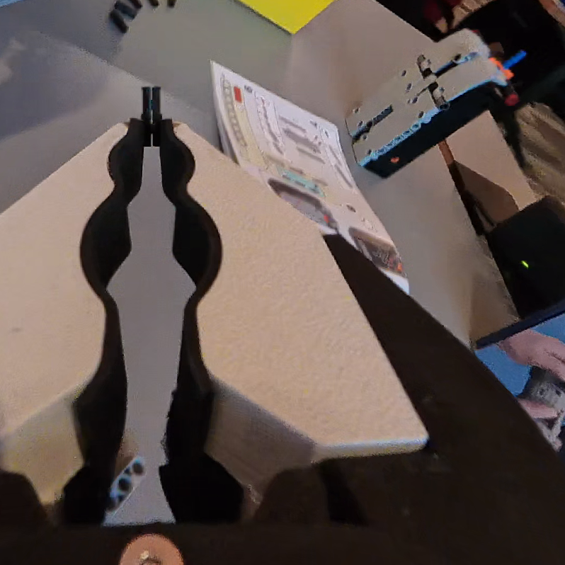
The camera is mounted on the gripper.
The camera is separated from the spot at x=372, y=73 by 590 mm.
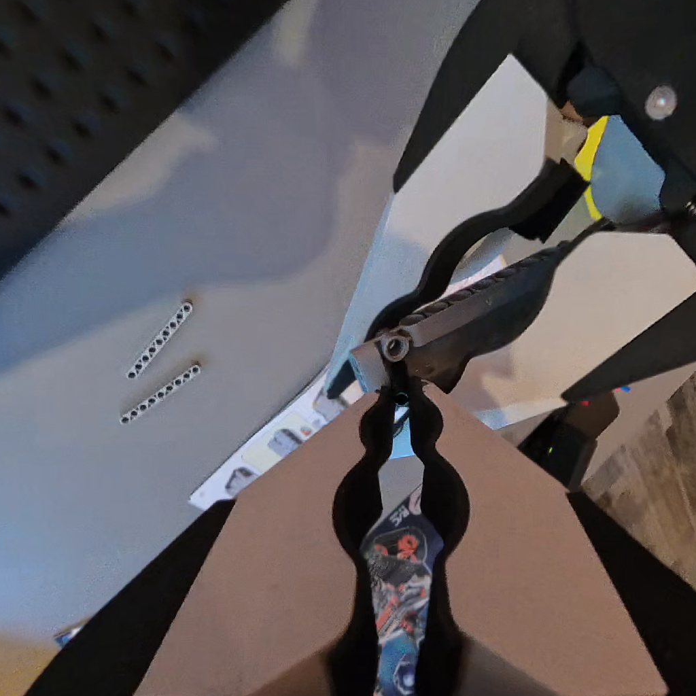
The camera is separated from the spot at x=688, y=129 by 111 mm.
